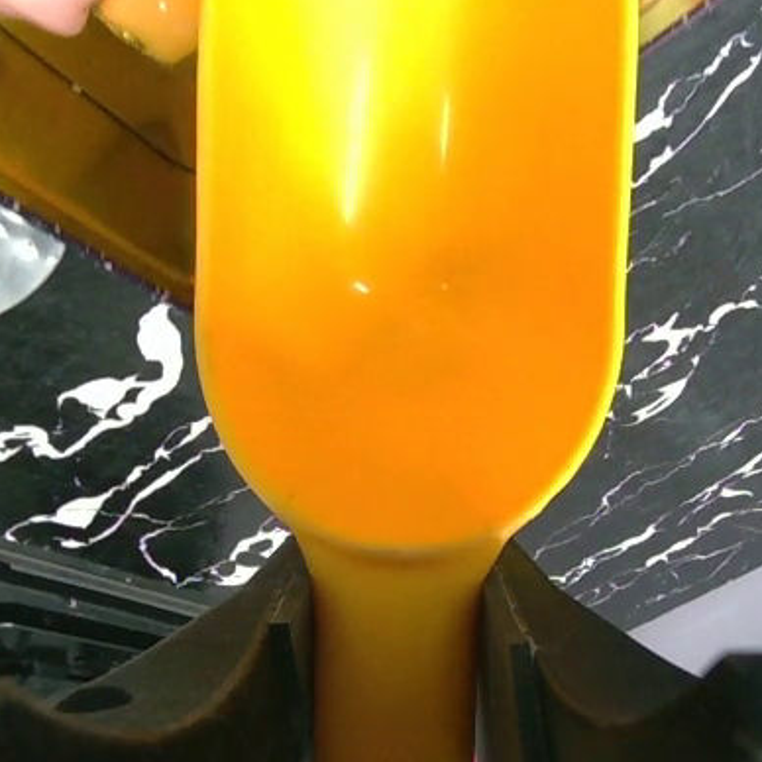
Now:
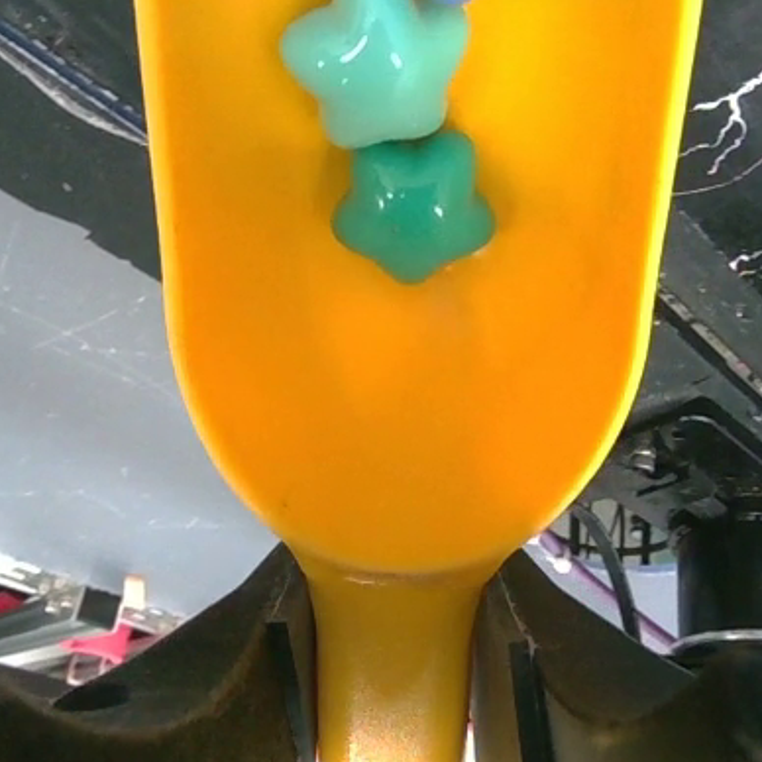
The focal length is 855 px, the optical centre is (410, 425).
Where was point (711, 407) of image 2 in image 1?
[15, 609]
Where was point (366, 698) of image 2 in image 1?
moved
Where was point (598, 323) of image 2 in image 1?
moved
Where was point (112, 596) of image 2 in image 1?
out of view
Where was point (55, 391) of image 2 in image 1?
out of view
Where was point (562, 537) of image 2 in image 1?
out of view
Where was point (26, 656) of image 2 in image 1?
out of view
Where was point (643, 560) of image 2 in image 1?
hidden
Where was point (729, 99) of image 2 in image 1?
out of view
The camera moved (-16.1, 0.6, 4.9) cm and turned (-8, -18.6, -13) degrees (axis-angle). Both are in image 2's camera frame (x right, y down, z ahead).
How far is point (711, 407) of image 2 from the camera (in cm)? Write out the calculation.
In image 1: (15, 609)
Lens distortion: small
Corrected for the turn = (15, 609) rotated by (8, 18.6, 13) degrees = (304, 422)
Shift in x = 304 - 711 = -407 px
Pixels from centre = 304 - 410 = -106 px
Depth = (focal length × move right - pixels from centre × move ahead) / shift = (855 × (-16.1) - (-106) × 4.9) / (-407) = (-13765.5 - (-519.4)) / (-407) = -13246.1 / (-407) = 32.5 cm
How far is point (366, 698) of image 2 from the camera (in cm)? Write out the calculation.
In image 1: it moved, so can't triangulate
Depth by eye ≈ 11.9 cm
